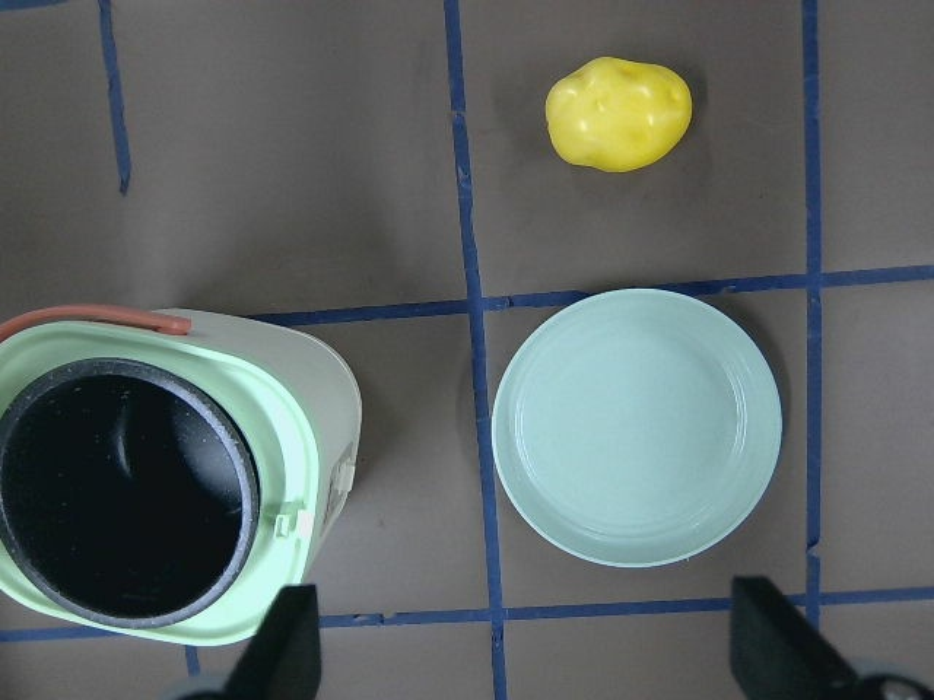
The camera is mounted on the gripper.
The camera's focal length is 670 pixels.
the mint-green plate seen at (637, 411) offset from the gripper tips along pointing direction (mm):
329
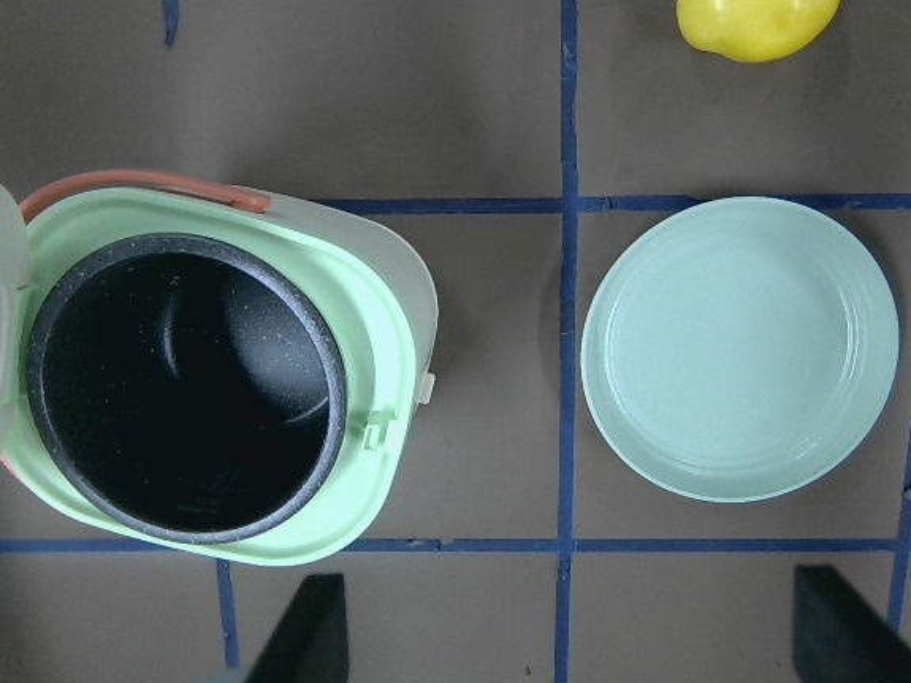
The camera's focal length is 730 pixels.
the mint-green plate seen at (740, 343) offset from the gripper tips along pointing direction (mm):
325
